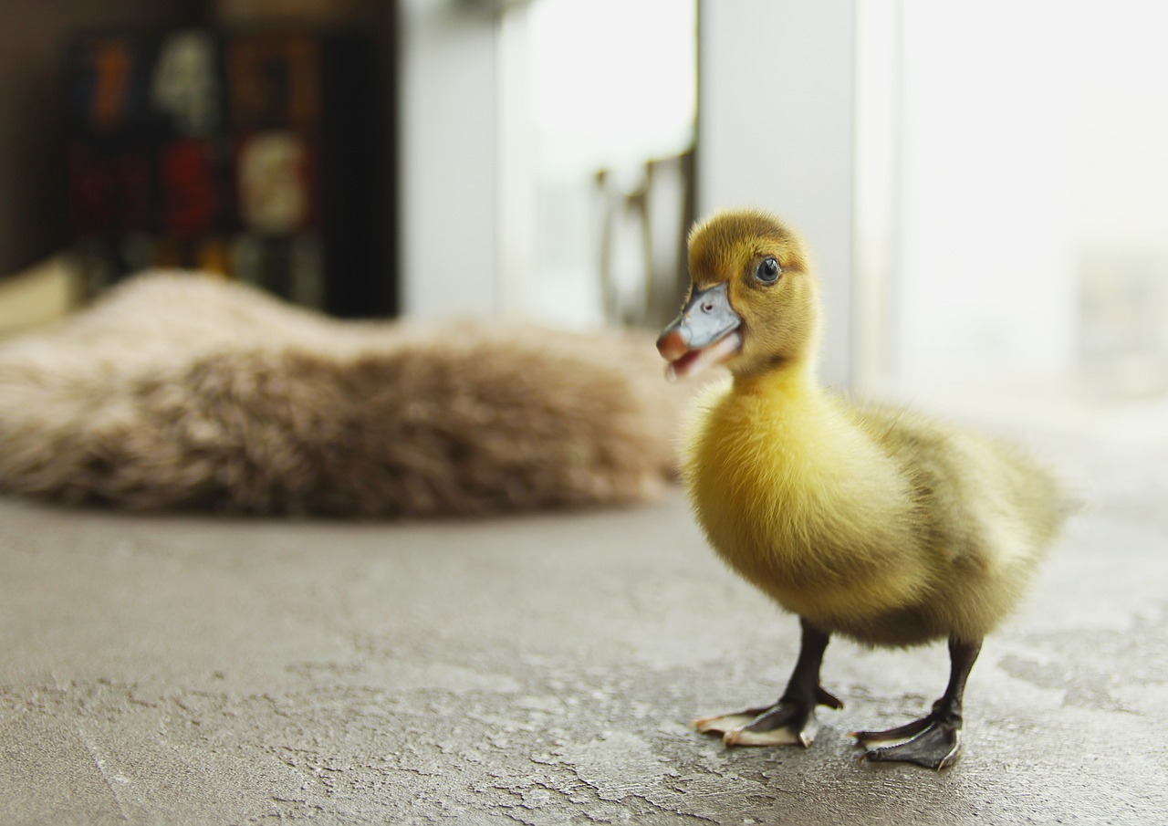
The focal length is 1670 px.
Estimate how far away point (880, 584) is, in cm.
43.3
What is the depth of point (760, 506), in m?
0.431
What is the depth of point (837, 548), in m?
0.428
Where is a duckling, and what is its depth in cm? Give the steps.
Pixel: (839, 491)
Edges: (695, 229), (956, 758)
Span in the image = √((956 − 695)² + (758 − 229)²) = 590 px
Physical span ≈ 15.5 cm
Depth = focal length × physical span / span in the image = 1670 × 15.5 / 590 = 43.9 cm
